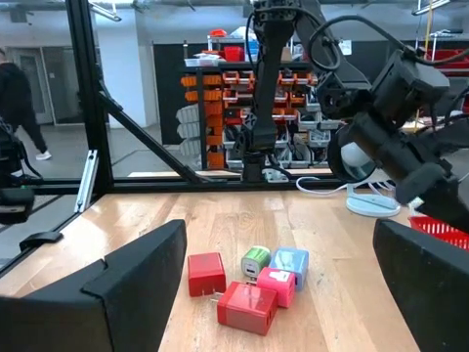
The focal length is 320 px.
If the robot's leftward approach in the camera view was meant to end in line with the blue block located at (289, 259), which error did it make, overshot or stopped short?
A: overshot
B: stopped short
A
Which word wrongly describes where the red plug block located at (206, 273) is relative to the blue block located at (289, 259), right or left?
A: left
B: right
B
